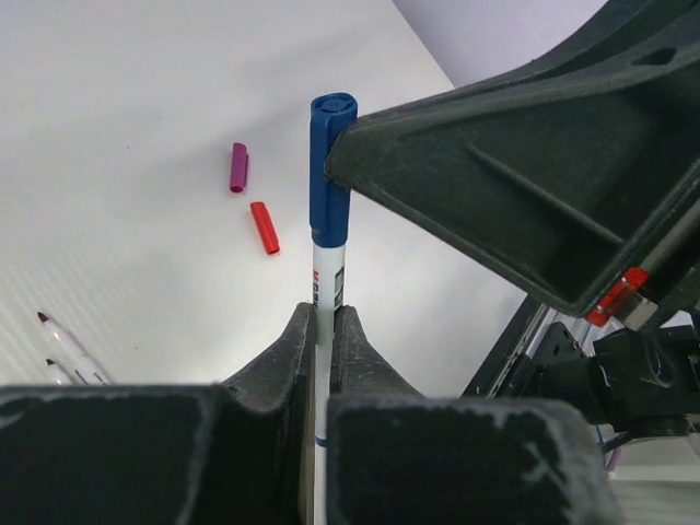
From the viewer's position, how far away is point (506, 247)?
122mm

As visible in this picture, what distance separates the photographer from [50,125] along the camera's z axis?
0.914 feet

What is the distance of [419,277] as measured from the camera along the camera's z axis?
1.366 ft

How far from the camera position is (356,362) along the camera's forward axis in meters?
0.094

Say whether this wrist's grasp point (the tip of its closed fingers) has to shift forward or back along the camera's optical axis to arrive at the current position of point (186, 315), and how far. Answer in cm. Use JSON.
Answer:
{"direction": "forward", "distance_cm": 13.1}

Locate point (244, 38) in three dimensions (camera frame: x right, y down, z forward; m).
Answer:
(-0.100, -0.218, 0.409)

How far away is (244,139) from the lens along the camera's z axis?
362mm

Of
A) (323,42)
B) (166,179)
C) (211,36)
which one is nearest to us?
(166,179)

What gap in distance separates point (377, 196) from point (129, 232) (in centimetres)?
22.7

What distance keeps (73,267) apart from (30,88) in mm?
130

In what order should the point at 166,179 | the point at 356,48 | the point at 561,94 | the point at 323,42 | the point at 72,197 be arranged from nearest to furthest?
the point at 561,94 → the point at 72,197 → the point at 166,179 → the point at 323,42 → the point at 356,48

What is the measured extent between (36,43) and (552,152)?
0.350 m

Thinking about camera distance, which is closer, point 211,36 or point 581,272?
point 581,272

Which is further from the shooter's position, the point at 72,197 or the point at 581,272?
the point at 72,197

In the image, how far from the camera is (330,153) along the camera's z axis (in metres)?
0.108

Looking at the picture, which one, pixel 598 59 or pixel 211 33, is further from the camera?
pixel 211 33

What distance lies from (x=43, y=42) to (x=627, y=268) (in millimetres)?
377

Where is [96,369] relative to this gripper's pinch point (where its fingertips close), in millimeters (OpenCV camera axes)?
(-142, 39, 88)

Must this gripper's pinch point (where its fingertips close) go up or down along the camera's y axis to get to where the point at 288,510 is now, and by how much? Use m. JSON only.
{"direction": "down", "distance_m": 0.021}

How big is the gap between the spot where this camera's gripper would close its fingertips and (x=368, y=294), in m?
0.224

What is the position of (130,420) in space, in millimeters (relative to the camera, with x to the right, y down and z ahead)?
(-17, 12, 33)

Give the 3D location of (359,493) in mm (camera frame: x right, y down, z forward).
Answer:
(1, 16, 30)

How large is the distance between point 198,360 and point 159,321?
0.035 meters

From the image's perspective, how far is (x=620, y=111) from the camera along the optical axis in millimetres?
109

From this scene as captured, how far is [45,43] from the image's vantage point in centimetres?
29.8

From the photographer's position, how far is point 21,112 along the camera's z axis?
27.1 cm

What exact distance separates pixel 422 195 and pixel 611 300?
0.203ft
